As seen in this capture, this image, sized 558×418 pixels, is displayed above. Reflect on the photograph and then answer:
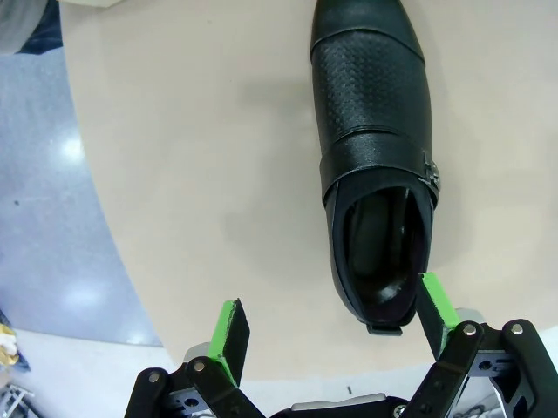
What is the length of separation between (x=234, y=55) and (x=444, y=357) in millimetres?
242

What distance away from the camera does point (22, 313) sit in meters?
1.79

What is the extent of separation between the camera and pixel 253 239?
0.29 meters

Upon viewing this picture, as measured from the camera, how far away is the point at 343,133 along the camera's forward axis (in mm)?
184

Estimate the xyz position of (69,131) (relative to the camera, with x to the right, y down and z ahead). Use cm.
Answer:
(-98.3, -42.5, 115.8)

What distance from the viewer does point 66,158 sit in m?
1.22

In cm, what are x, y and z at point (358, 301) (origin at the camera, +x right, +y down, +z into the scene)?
(5.1, 5.4, 21.1)

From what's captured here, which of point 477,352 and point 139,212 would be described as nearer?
point 477,352

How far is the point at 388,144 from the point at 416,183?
2.8 centimetres

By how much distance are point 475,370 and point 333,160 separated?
140 mm

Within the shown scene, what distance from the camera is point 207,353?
0.10 meters

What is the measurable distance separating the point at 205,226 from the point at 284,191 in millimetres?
85

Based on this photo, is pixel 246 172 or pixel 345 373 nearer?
pixel 246 172

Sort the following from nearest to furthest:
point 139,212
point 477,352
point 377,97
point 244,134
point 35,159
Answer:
point 477,352, point 377,97, point 244,134, point 139,212, point 35,159

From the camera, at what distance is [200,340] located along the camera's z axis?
356mm

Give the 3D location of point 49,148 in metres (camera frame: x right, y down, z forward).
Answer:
(-1.148, -0.369, 1.201)

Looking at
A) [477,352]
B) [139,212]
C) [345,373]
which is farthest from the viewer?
[345,373]

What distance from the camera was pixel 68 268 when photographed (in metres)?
1.50

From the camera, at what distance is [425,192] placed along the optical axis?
0.18 meters

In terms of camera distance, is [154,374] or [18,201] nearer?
[154,374]

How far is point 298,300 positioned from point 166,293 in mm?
149

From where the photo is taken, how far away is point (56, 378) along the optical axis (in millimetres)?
1962

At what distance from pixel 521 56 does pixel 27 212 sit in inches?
80.80
